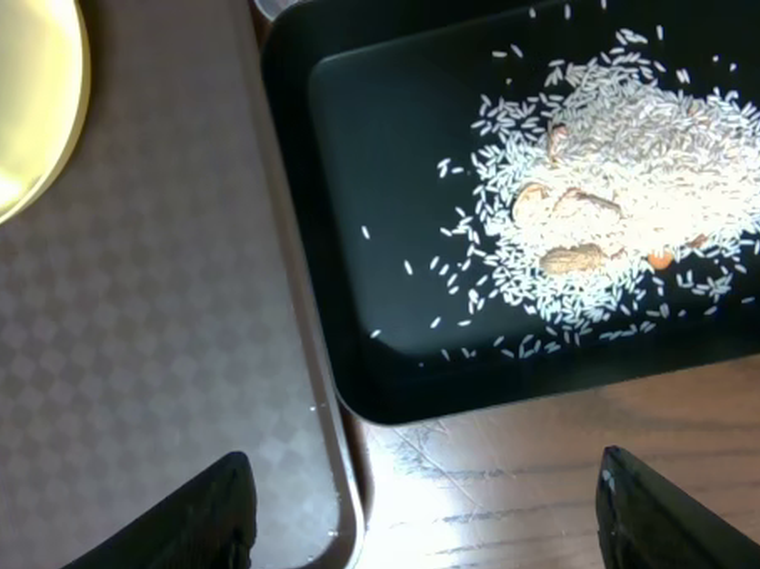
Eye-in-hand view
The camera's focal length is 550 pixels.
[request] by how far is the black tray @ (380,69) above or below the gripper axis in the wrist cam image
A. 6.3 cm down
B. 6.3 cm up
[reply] B. 6.3 cm up
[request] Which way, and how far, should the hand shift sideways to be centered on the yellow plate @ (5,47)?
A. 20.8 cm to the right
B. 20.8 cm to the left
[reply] B. 20.8 cm to the left
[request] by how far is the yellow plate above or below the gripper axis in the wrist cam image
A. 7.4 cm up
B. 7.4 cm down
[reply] A. 7.4 cm up
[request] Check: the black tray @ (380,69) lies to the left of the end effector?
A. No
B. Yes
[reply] B. Yes
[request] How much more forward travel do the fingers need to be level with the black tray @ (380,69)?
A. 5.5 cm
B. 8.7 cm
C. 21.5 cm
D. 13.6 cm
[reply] C. 21.5 cm
